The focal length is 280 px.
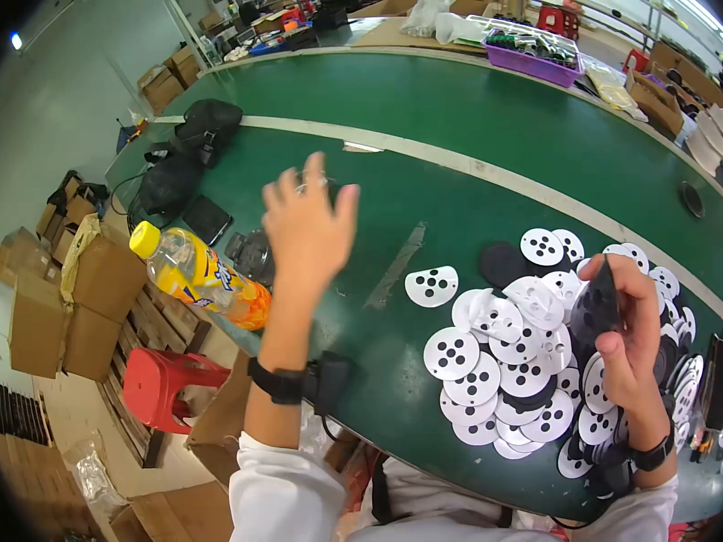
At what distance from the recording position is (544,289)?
0.887ft

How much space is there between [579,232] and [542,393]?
0.793ft

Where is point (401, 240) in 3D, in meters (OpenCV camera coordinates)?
(0.054, -0.041, 0.370)

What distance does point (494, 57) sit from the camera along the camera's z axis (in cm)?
48.5

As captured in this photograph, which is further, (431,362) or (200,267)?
(431,362)

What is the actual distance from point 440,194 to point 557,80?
50.7 cm

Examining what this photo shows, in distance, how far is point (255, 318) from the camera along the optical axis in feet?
1.11

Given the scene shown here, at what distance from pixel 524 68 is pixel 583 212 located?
0.45 metres

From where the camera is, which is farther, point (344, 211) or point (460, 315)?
point (460, 315)

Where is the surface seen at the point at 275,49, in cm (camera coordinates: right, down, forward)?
(-37.9, -93.2, 86.3)

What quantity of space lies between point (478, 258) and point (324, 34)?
48.81 inches

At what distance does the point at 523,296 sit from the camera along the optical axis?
28.5 cm

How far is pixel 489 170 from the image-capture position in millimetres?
388

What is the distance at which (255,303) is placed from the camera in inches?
13.00

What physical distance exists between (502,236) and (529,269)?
5.8 centimetres

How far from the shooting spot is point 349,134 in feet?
1.60

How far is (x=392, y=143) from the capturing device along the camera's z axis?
452 mm

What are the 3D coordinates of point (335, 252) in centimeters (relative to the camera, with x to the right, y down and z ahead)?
(-2.4, -1.6, 25.3)

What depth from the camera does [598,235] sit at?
0.30 m

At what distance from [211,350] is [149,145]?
999 millimetres
